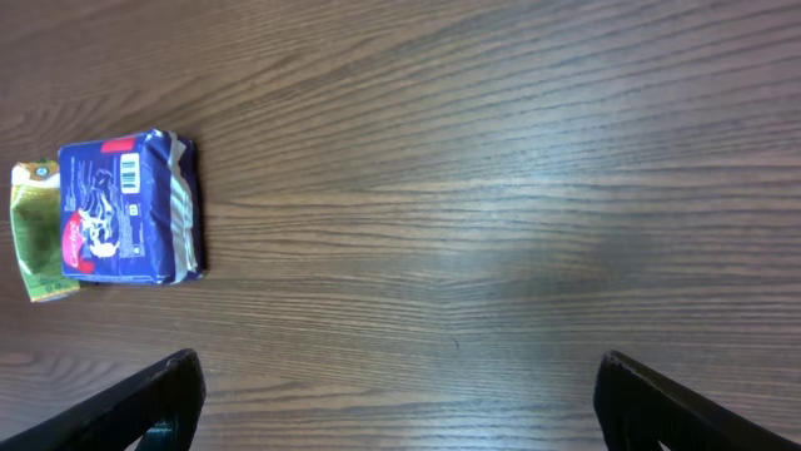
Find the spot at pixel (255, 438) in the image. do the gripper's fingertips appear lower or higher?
higher
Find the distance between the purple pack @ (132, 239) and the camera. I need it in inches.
13.5
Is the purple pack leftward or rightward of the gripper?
left
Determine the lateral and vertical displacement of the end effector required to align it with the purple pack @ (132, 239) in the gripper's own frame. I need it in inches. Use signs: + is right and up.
[-9.0, -3.3]
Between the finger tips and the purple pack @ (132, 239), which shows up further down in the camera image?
the finger tips
